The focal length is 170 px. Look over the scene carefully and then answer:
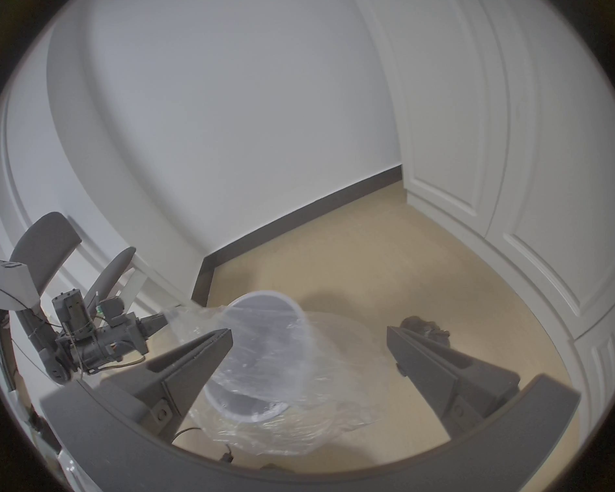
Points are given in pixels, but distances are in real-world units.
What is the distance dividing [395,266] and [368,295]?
138 millimetres

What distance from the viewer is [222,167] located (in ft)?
2.049

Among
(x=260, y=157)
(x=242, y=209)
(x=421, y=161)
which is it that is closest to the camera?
(x=421, y=161)

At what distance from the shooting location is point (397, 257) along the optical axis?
535mm

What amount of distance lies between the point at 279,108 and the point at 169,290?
29.43 inches

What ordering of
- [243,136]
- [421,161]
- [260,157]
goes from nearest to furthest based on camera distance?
[421,161] → [243,136] → [260,157]

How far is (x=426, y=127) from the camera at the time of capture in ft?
1.228

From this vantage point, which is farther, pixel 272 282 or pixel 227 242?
pixel 227 242

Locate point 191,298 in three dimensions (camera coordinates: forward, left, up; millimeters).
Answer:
(637, 514, -230)

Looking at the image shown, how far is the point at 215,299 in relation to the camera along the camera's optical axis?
717mm

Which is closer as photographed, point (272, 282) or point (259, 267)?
point (272, 282)

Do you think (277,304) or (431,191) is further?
(431,191)

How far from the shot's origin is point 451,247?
46.7cm

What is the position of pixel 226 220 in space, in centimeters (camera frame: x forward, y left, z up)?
(76.6, 39.3, 12.6)

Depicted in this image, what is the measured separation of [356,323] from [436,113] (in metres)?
0.627

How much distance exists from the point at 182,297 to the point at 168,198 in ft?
1.606

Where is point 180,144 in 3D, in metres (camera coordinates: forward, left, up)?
(0.518, 0.514, 0.412)

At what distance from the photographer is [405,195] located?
0.746m

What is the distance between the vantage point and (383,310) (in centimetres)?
43.0

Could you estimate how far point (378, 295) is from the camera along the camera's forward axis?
46.7 centimetres

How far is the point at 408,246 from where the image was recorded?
54.8cm

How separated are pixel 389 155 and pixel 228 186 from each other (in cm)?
80.8

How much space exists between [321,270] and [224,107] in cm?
73.5
